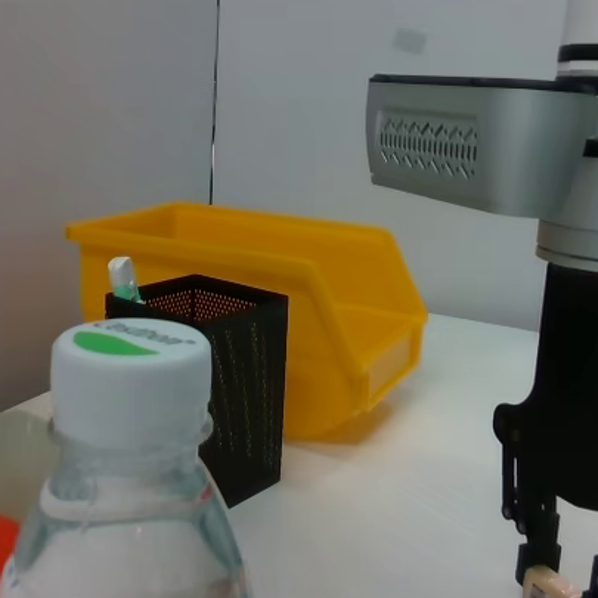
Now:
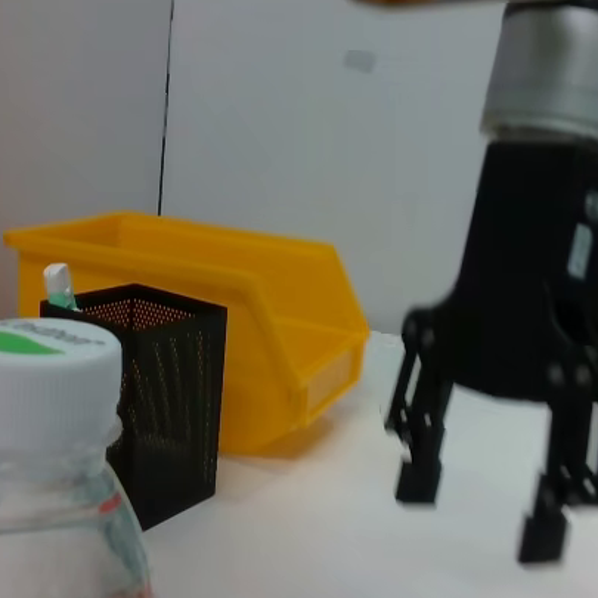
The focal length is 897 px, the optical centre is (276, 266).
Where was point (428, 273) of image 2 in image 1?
[488, 257]
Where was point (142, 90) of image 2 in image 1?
[191, 80]
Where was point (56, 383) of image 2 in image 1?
[153, 382]
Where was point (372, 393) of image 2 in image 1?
[431, 377]
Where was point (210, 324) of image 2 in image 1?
[271, 312]
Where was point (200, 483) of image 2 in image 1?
[265, 470]
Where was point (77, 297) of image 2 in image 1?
[140, 289]
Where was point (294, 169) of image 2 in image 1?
[344, 153]
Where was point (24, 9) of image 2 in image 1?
[76, 4]
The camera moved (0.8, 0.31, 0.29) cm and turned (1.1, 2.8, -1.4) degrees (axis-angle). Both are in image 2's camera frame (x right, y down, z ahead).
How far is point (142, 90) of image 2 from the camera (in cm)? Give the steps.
Match in image 1: (191, 80)
Lens distortion: small
Corrected for the turn = (191, 80) rotated by (-1.1, -2.8, 1.4) degrees = (151, 94)
Shift in x = 151 − 142 = 9 px, too small to triangulate
Depth ≈ 88.3 cm
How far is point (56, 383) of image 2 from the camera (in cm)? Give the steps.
Match in image 1: (153, 382)
Lens distortion: small
Corrected for the turn = (153, 382) rotated by (-1.1, -2.8, 1.4) degrees = (105, 397)
Shift in x = 105 − 56 = 49 px
Pixels from centre = 105 − 276 = -171 px
Depth = (focal length × move right − pixels from centre × move ahead) / shift = (897 × 0.8 − (-171) × 0.29) / 49 = (717.6 − (-49.59)) / 49 = 767.19 / 49 = 15.7 cm
